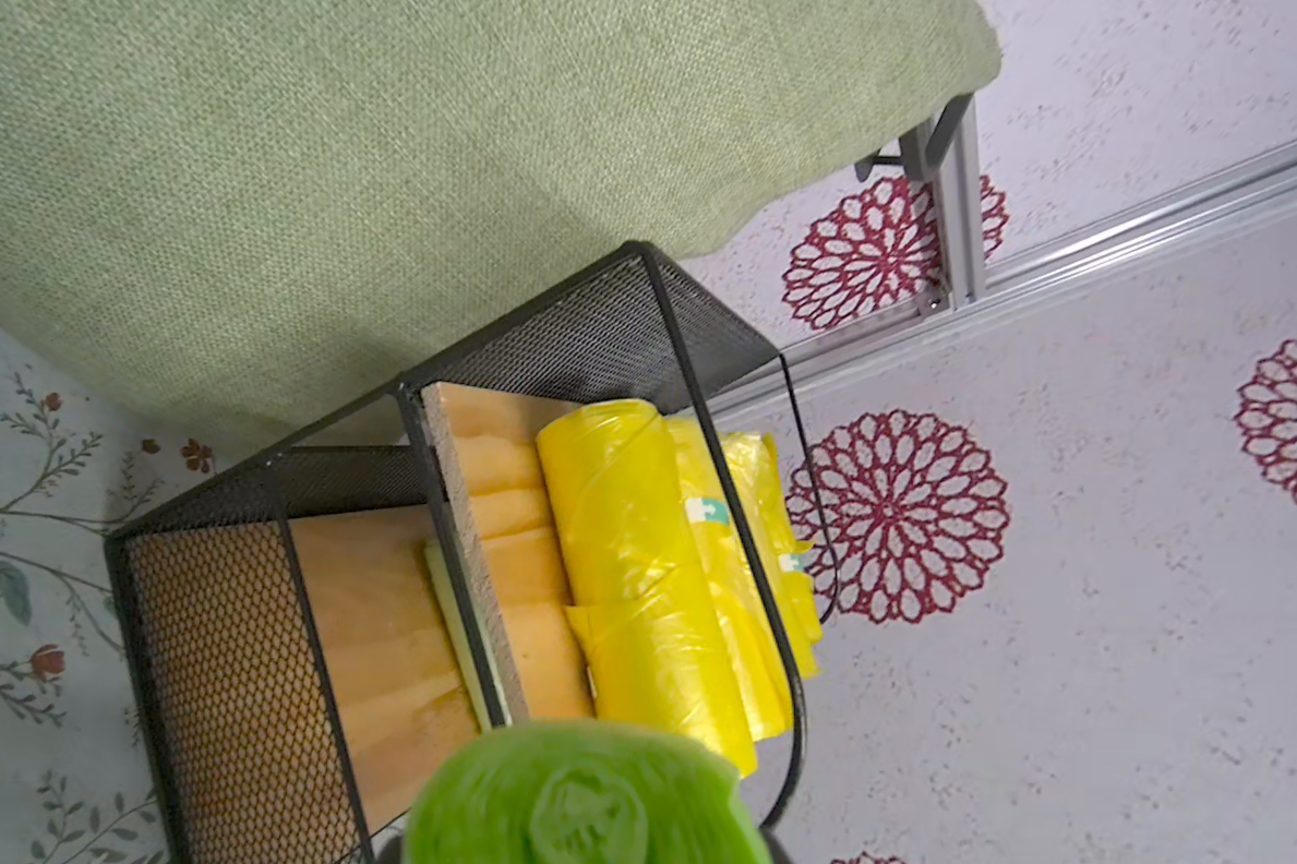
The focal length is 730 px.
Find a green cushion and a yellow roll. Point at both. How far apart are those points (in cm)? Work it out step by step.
Green cushion: pixel (259, 83), depth ≈ 20.2 cm
Yellow roll: pixel (644, 619), depth ≈ 25.0 cm
Gap in the image plane ≈ 18.4 cm
Depth gap = 25.0 − 20.2 = 4.8 cm
Distance = √(gap in the image plane² + depth gap²) = √(18.4² + 4.8²) = 19.0 cm
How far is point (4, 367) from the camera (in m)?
0.279
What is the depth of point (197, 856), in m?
0.272
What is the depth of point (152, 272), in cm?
23.8
